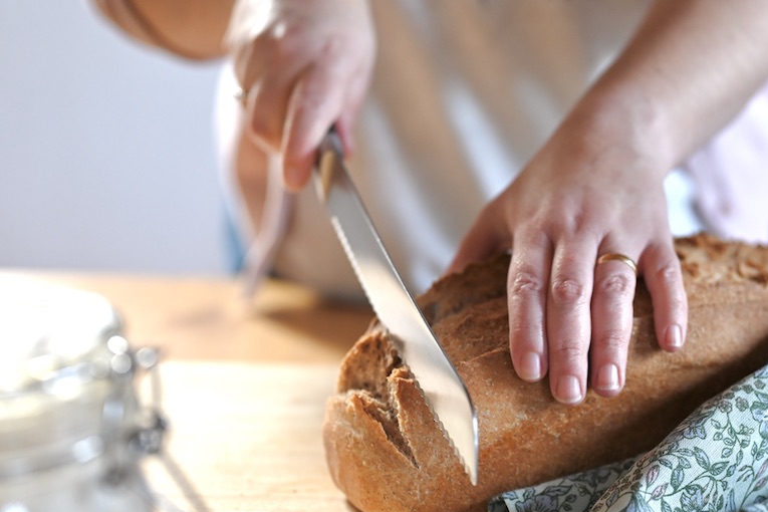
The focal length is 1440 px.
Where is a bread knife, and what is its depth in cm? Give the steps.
Pixel: (396, 304)
Endpoints: (318, 147), (476, 483)
Span in pixels = sqrt((476 - 318)**2 + (483 - 147)**2) = 371 px
True span ~ 18.9 cm
Depth = focal length * true span / span in pixels = 1440 * 18.9 / 371 = 73.4 cm
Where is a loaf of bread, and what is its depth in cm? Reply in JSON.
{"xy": [525, 413], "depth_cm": 73.0}
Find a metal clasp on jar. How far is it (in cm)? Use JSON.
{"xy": [147, 436], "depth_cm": 56.3}
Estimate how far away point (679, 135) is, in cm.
84.8
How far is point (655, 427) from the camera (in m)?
0.768
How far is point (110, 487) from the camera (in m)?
0.563
